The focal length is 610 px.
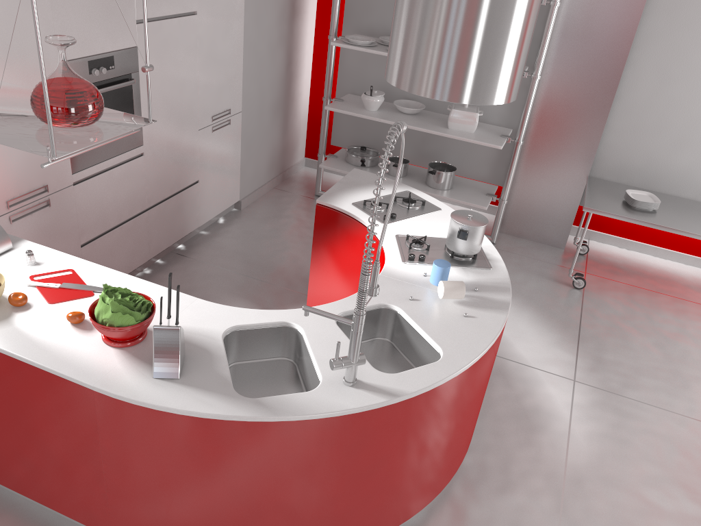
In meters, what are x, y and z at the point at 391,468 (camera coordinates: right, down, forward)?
(0.16, 0.78, 2.31)

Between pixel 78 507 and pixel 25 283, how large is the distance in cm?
91

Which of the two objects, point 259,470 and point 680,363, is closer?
point 259,470

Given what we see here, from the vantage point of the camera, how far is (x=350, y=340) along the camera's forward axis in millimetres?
2057

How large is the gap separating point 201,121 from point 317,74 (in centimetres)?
187

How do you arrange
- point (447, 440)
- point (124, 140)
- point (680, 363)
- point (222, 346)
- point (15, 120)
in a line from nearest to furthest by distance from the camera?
1. point (15, 120)
2. point (222, 346)
3. point (447, 440)
4. point (124, 140)
5. point (680, 363)

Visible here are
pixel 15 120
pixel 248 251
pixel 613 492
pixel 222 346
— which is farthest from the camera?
pixel 248 251

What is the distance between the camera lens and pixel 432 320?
8.37ft

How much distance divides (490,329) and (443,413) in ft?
1.39

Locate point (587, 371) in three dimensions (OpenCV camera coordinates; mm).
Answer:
(1490, 683, 3824)

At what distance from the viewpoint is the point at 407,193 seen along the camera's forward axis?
370 centimetres

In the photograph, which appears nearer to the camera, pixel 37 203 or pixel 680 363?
pixel 37 203

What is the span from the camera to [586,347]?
405 cm

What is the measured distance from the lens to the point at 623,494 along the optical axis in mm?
2994

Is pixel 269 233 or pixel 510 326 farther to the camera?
pixel 269 233

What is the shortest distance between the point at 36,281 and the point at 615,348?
11.4ft

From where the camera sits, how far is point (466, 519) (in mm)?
2764

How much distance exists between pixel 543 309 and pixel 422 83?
2337 millimetres

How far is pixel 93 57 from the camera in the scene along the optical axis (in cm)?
321

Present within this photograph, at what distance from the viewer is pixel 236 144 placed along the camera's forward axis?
4.88 metres

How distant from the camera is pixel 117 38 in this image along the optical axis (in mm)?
3329

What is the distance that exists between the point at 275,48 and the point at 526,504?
3.92 meters

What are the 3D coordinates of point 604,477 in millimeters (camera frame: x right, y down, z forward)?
(1285, 1087, 3076)
